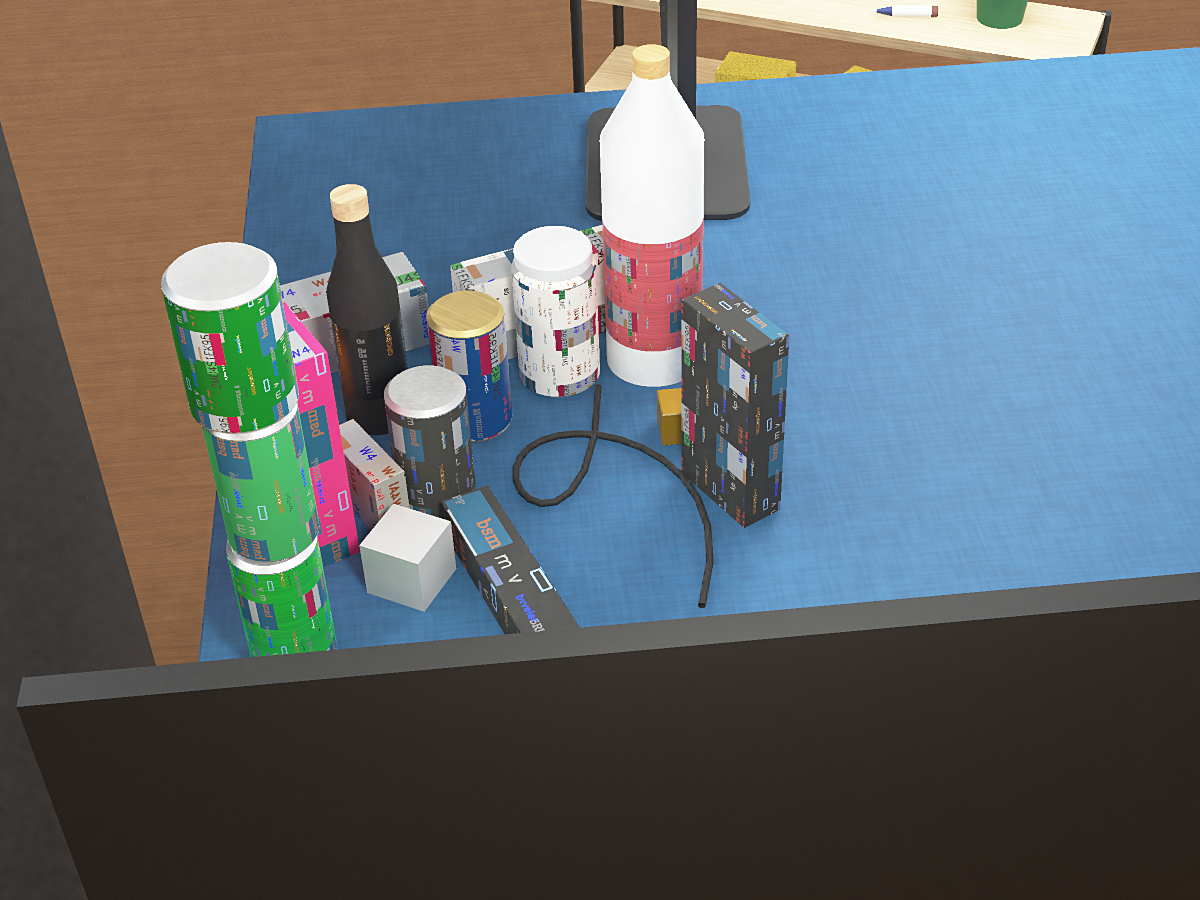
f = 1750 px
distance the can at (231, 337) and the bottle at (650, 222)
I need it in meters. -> 0.47 m
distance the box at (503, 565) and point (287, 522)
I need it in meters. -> 0.20 m
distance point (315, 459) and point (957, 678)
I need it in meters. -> 0.59 m
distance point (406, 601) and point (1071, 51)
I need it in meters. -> 1.31 m
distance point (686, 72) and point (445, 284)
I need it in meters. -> 0.33 m
